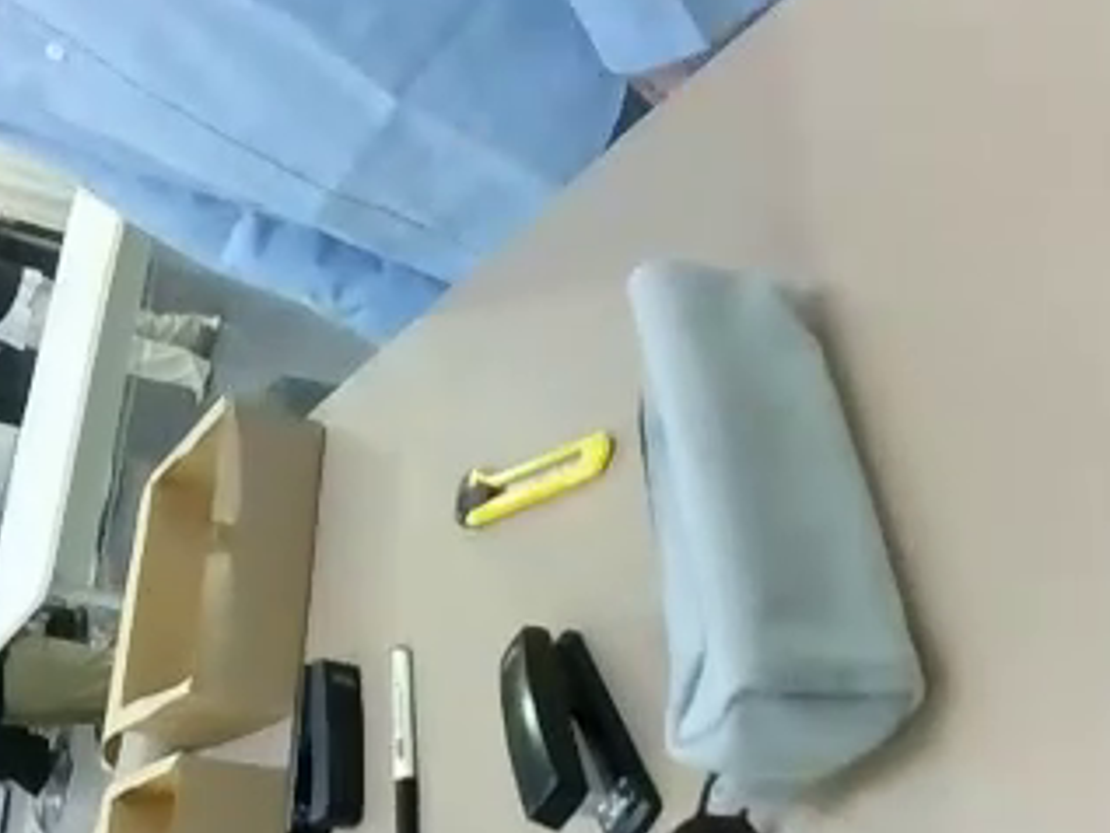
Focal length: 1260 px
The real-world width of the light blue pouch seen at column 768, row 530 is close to 3.3in.
